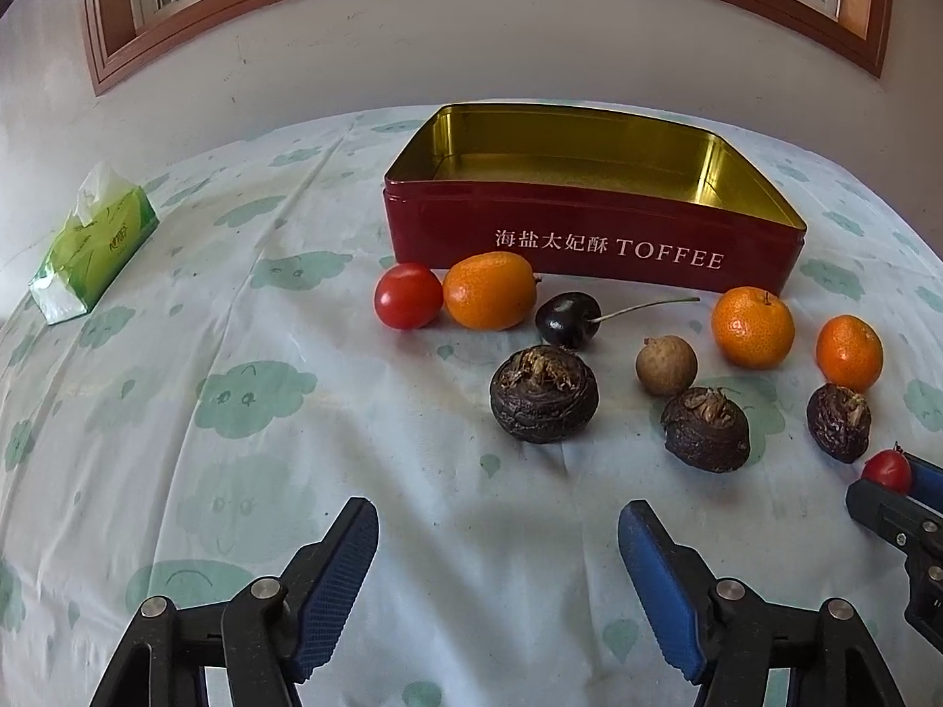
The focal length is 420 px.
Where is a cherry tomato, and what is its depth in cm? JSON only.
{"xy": [406, 292], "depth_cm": 17.1}
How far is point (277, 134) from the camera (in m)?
0.413
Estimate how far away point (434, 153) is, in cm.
28.4
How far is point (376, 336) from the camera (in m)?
0.185
